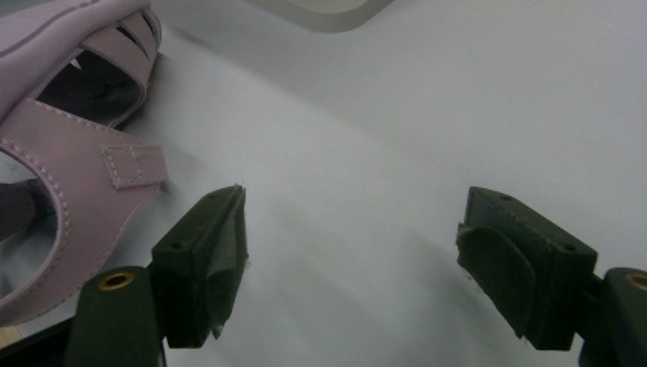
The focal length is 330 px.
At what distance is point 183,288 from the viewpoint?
62 millimetres

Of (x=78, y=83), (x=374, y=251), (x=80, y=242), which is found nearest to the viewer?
(x=80, y=242)

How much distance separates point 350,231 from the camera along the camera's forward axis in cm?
12.9

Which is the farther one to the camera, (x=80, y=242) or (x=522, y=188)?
(x=522, y=188)

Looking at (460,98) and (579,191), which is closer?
(579,191)

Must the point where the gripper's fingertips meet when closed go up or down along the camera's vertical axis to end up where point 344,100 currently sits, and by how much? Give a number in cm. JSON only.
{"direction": "up", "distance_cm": 4.8}

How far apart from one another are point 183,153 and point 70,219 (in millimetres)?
63

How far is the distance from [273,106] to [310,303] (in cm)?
9.8

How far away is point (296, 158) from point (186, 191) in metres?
0.050

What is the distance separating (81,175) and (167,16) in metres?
0.162

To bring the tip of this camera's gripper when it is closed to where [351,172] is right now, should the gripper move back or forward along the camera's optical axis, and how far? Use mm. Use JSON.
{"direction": "forward", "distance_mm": 31}

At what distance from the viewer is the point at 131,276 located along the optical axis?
0.060 m

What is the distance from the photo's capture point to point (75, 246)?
99 millimetres

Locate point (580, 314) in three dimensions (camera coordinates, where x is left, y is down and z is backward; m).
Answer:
(-0.052, 0.027, -0.067)

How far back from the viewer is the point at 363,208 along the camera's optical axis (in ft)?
0.440

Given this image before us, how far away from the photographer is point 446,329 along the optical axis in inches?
4.29

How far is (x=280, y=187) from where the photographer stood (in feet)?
0.464

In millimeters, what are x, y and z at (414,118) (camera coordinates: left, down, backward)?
(-44, -31, -158)

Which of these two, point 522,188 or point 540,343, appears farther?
point 522,188

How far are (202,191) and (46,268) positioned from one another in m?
0.060

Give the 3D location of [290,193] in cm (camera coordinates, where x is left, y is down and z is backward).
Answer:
(1.4, 0.4, -14.0)

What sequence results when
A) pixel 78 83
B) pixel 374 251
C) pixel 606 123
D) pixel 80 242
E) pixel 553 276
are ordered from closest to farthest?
pixel 553 276 → pixel 80 242 → pixel 374 251 → pixel 606 123 → pixel 78 83

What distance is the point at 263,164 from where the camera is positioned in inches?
5.85

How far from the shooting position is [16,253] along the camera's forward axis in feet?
0.439

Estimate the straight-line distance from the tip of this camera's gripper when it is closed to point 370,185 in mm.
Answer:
30

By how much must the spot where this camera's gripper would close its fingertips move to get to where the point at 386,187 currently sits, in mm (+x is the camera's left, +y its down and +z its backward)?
(-18, -5, -27)

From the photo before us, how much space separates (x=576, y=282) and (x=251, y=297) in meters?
0.094
